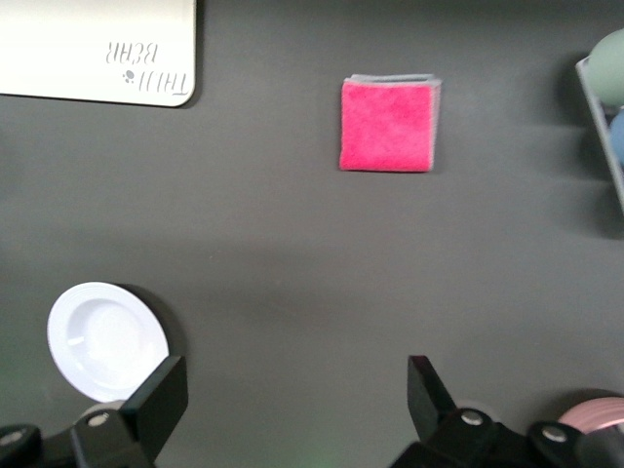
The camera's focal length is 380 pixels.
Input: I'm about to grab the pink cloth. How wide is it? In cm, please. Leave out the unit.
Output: 11.9
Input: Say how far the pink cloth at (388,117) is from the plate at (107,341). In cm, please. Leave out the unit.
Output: 58.4
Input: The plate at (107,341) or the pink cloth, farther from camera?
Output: plate
